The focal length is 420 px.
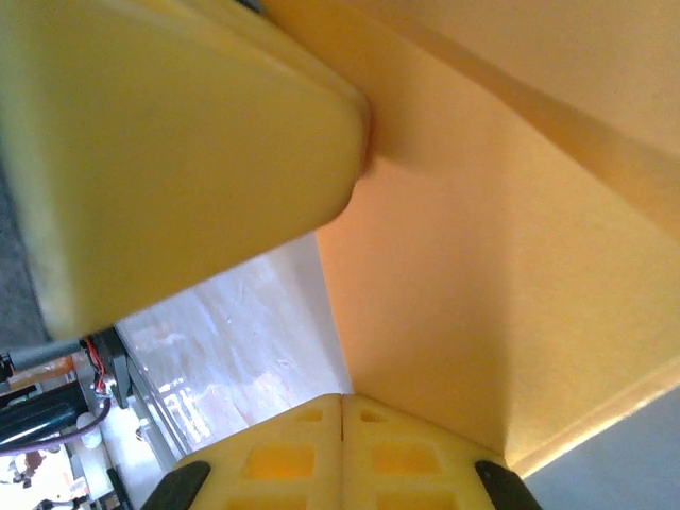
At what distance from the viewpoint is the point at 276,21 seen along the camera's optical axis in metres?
0.08

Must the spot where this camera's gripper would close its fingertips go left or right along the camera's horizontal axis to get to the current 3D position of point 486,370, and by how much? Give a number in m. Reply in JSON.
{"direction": "right", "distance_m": 0.022}

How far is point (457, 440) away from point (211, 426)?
145 mm

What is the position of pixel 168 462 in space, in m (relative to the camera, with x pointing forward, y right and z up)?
(0.287, -0.119, -0.141)

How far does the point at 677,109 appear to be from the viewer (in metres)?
0.04

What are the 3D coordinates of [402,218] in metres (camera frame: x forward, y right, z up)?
(0.068, 0.010, 0.007)

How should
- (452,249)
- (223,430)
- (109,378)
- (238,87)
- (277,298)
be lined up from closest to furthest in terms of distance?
1. (238,87)
2. (452,249)
3. (277,298)
4. (223,430)
5. (109,378)

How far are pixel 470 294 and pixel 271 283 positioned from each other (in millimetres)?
60

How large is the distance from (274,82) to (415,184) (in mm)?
29

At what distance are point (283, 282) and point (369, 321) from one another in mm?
31

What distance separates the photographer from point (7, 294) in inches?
1.57

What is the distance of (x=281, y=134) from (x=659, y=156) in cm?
3.9

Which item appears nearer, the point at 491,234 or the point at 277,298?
the point at 491,234

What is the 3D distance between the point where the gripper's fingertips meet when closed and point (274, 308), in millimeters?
34

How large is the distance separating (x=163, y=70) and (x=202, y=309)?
0.13 metres

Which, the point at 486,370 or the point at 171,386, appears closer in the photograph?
the point at 486,370

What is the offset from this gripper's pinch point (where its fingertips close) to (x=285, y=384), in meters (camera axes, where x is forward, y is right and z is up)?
(0.025, -0.016, 0.000)

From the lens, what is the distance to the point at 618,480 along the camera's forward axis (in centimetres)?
5.3

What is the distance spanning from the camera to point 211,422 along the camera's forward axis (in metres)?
0.18

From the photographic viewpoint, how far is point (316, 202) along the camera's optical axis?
0.05 metres

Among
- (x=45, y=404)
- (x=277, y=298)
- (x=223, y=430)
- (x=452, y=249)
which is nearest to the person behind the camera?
(x=452, y=249)

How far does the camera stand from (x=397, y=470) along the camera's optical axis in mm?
70

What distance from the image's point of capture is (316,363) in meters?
0.10

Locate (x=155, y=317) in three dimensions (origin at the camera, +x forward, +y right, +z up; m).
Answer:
(0.211, -0.094, -0.029)

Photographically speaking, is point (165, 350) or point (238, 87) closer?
point (238, 87)

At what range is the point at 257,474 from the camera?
6.7cm

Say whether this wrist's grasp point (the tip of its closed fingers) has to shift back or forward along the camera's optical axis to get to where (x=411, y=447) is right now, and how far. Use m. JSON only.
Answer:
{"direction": "back", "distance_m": 0.023}
